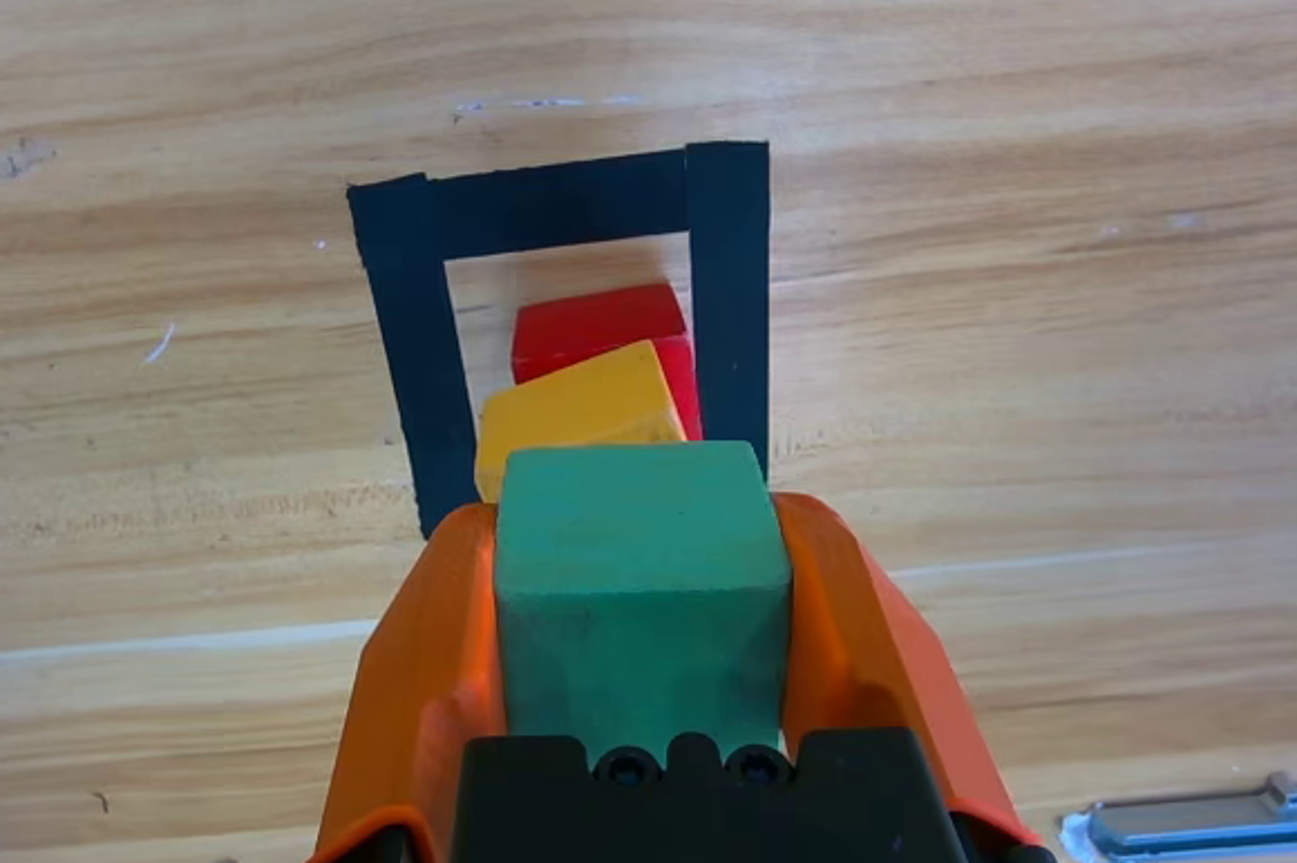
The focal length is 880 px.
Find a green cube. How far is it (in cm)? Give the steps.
Position in the image: (642, 564)
Endpoints: (500, 609), (788, 595)
Size in the image = √((788 - 500)² + (609 - 595)²) = 288 px
Real size ≈ 3.9 cm
Distance = focal length · real size / size in the image = 880 · 3.9 / 288 = 11.9 cm
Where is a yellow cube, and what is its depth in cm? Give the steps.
Position in the image: (613, 396)
Endpoints: (479, 450), (667, 389)
Size in the image = √((667 - 479)² + (450 - 389)²) = 198 px
Real size ≈ 3.8 cm
Distance = focal length · real size / size in the image = 880 · 3.8 / 198 = 16.9 cm
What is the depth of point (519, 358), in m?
0.195
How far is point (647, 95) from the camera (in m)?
0.204
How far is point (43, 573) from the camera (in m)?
0.267
